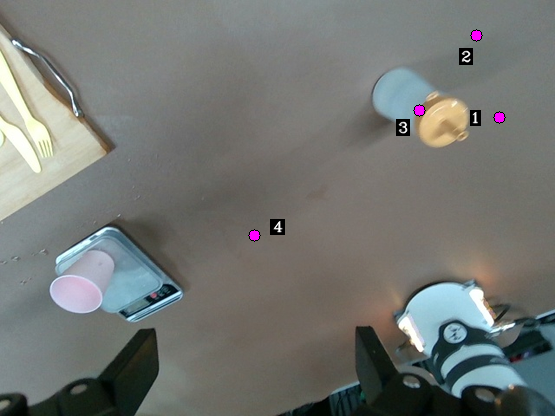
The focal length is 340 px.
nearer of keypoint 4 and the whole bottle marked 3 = whole bottle marked 3
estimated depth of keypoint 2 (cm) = 47
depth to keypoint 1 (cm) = 53
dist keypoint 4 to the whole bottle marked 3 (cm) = 37
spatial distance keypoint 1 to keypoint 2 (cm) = 14
